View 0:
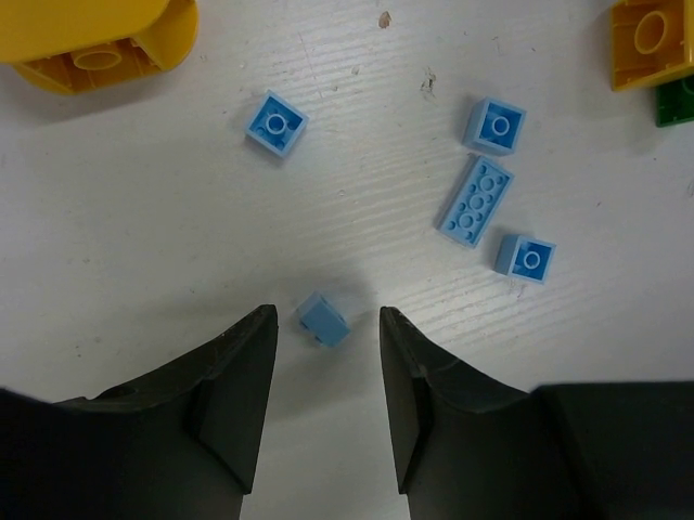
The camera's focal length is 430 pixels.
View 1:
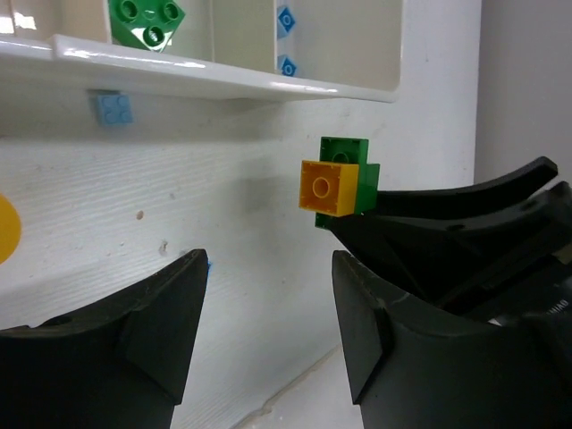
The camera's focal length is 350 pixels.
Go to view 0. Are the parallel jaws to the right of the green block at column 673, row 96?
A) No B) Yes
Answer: A
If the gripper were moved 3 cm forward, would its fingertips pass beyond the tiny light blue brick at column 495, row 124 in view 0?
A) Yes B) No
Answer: B
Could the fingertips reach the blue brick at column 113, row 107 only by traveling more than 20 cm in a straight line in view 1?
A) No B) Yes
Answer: A
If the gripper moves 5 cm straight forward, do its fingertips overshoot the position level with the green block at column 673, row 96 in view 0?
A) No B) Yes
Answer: A
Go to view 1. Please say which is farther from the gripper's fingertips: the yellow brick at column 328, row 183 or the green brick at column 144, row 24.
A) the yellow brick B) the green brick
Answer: B
